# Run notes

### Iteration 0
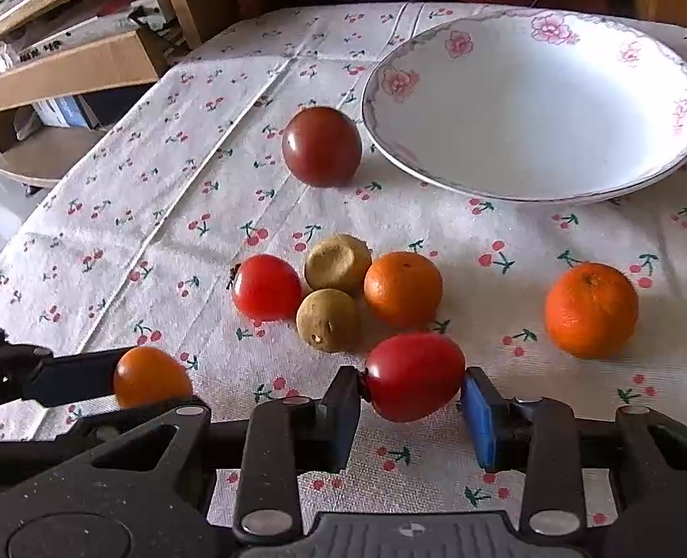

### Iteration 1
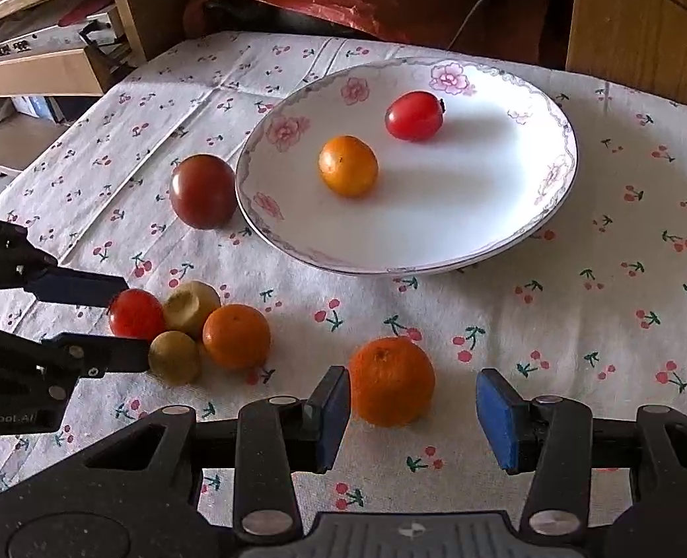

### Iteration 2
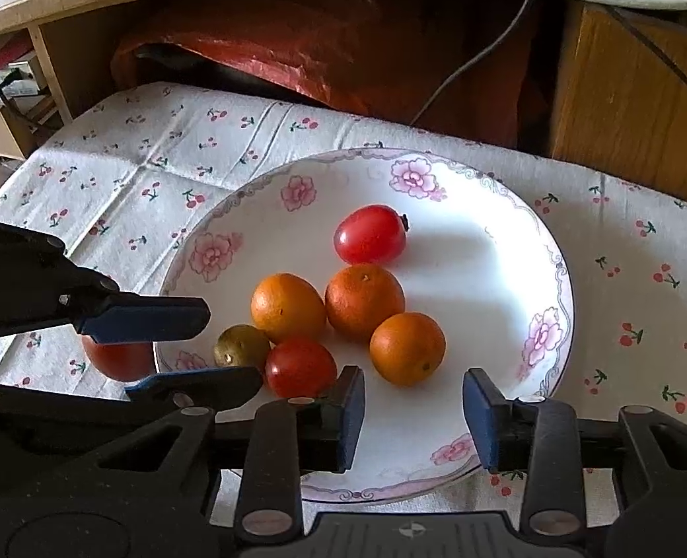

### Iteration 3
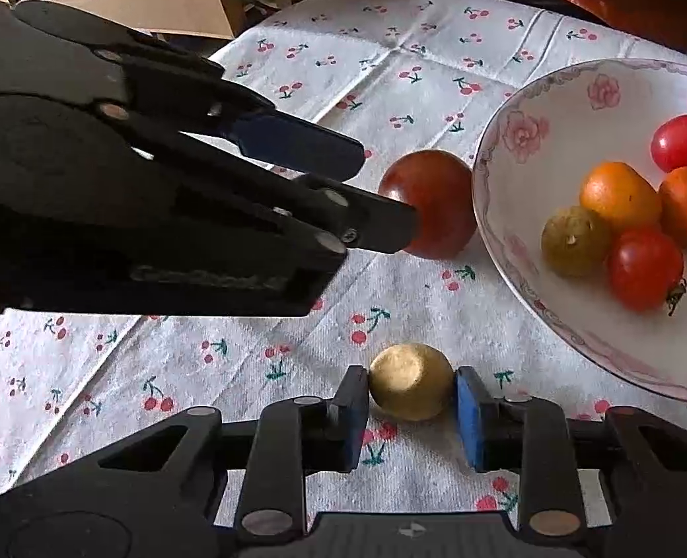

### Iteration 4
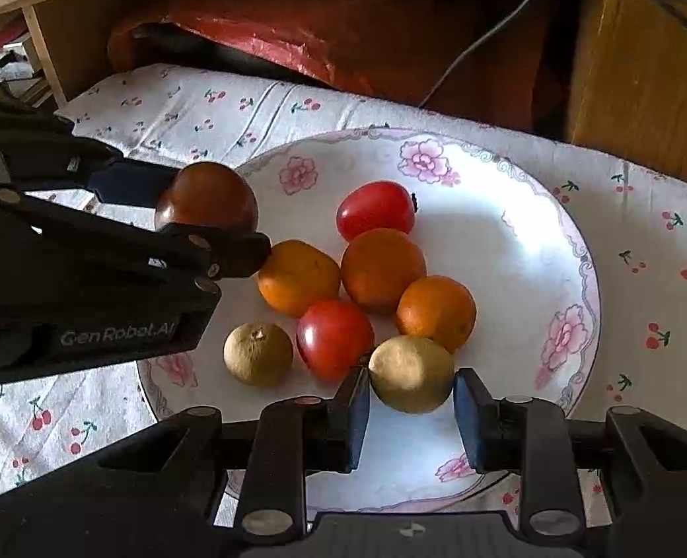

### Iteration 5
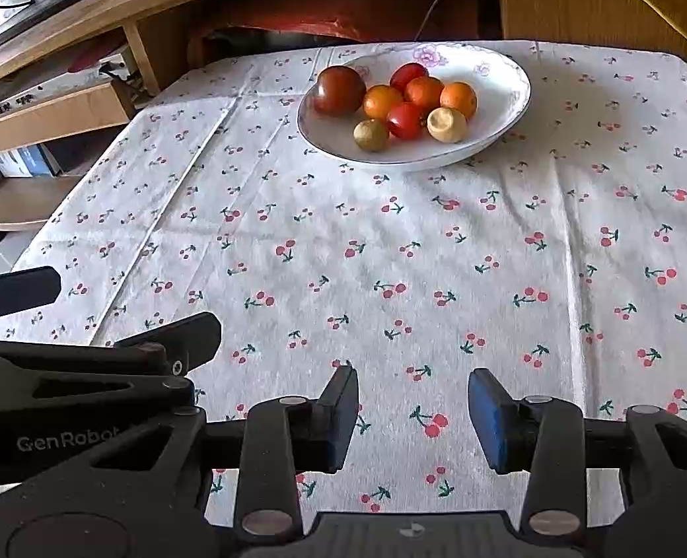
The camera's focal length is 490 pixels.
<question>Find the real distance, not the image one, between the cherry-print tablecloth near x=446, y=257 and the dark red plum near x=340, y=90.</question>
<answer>17.2 cm.</answer>
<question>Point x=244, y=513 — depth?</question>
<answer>6.2 cm.</answer>
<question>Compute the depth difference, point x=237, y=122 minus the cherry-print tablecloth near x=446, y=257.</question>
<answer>16.3 cm.</answer>
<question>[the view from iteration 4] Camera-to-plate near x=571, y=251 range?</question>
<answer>18.1 cm.</answer>
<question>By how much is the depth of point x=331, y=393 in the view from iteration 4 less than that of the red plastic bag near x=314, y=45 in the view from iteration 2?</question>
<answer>14.0 cm.</answer>
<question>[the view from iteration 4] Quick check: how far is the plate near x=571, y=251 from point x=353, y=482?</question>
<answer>12.2 cm.</answer>
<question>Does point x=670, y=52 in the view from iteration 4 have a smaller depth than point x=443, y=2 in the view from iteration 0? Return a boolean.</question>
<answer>True</answer>
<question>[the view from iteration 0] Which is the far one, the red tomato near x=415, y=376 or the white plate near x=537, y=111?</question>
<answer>The white plate.</answer>
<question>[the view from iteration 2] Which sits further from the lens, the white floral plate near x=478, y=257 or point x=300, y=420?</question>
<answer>The white floral plate near x=478, y=257.</answer>
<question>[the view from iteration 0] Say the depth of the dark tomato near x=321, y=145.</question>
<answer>23.6 cm.</answer>
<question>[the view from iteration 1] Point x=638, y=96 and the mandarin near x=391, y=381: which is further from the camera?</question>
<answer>Point x=638, y=96.</answer>
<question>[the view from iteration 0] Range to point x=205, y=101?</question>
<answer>35.6 cm.</answer>
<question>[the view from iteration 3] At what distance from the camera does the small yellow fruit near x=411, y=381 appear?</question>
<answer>14.3 cm.</answer>
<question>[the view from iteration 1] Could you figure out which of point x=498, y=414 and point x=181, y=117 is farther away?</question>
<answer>Point x=181, y=117.</answer>
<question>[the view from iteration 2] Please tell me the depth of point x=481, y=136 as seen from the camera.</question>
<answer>36.5 cm.</answer>
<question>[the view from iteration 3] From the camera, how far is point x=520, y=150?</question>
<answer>19.9 cm.</answer>
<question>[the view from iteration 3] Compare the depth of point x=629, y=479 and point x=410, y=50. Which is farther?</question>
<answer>Point x=410, y=50.</answer>
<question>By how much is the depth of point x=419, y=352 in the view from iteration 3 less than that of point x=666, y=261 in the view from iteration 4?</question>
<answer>5.3 cm.</answer>
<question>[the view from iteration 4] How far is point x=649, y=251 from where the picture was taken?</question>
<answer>20.5 cm.</answer>
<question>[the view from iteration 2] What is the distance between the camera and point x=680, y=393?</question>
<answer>18.3 cm.</answer>
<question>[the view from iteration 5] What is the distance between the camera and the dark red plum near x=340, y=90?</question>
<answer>37.0 cm.</answer>
